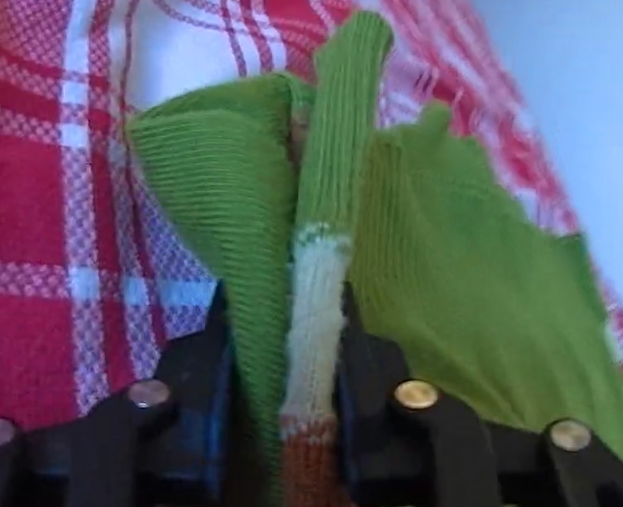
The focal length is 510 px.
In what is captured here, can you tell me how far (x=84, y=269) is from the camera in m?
0.10

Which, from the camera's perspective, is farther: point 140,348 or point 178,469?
point 140,348

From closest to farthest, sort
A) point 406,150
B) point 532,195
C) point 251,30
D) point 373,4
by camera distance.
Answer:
point 251,30 → point 406,150 → point 373,4 → point 532,195

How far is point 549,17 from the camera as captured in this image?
1.51m

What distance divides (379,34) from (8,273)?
11.4 cm

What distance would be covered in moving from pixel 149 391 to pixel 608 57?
1.76m

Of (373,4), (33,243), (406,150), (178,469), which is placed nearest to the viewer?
(178,469)

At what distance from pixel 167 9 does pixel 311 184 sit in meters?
0.09

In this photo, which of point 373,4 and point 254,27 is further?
point 373,4

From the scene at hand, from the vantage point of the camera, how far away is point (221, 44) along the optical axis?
6.42 inches

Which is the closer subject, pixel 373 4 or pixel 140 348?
pixel 140 348

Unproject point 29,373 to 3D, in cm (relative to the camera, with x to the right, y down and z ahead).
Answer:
(-5.0, 2.4, 8.0)

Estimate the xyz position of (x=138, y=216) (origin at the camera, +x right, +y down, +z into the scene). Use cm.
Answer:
(-4.0, -0.8, 11.3)

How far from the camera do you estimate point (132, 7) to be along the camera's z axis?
0.437 ft

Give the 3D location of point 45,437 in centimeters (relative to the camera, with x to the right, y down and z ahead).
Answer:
(-4.3, 3.2, 7.2)

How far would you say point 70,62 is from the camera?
11.0 centimetres

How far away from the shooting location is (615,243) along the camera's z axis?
1.36 meters

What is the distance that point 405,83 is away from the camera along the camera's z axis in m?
0.28

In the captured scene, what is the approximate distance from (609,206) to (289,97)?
1552 mm

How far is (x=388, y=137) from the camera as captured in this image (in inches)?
8.08

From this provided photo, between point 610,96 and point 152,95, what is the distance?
166.2 centimetres

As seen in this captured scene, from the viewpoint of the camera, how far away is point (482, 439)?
0.241 ft
